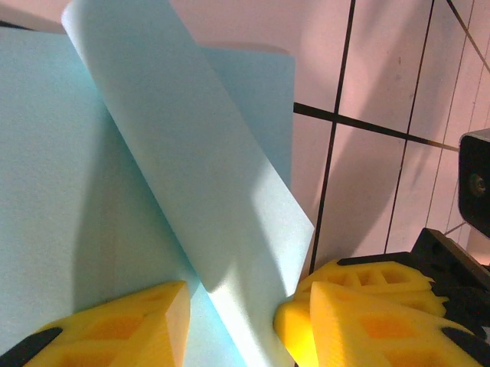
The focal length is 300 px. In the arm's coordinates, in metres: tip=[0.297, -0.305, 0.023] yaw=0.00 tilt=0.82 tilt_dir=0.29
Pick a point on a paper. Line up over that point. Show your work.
Paper: at (242, 229)
Spot straight below the gripper: (224, 281)
Error right in the image ≈ 0.007 m
Error up in the image ≈ 0.017 m
Image right, in the arm's axes = (cos(yaw), sin(yaw)) = (cos(0.00), sin(0.00)) = (1.000, 0.000)
Image up, in the arm's axes = (-sin(yaw), cos(yaw)) = (0.000, 1.000)
Move = error right × image right + error up × image up = 0.007 × (1.000, 0.000) + 0.017 × (0.000, 1.000) = (0.007, 0.017) m
Target = tip + move = (0.297, -0.305) + (0.007, 0.017) = (0.304, -0.288) m
Length of the move = √(0.007² + 0.017²) = 0.018 m
Lined up to begin with (within 0.02 m)? 0.018 < 0.02, so yes
